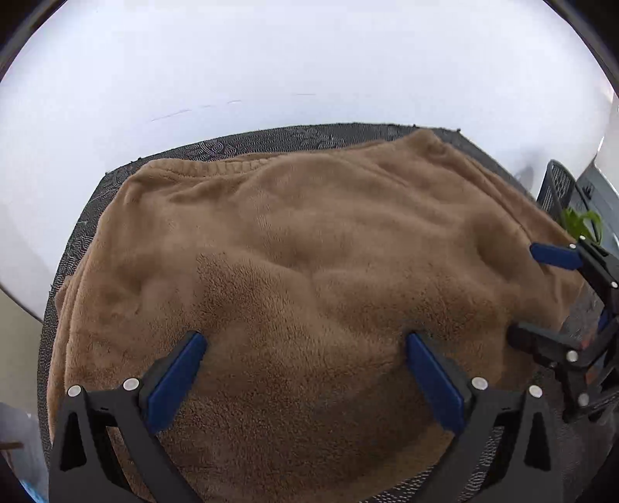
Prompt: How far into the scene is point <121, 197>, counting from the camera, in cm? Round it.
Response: 16

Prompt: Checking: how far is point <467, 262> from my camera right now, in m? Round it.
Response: 0.13

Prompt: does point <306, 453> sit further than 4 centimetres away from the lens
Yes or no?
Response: yes

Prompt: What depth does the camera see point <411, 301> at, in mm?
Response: 110

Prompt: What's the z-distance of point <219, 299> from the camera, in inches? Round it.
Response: 4

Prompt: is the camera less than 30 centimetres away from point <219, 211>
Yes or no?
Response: yes

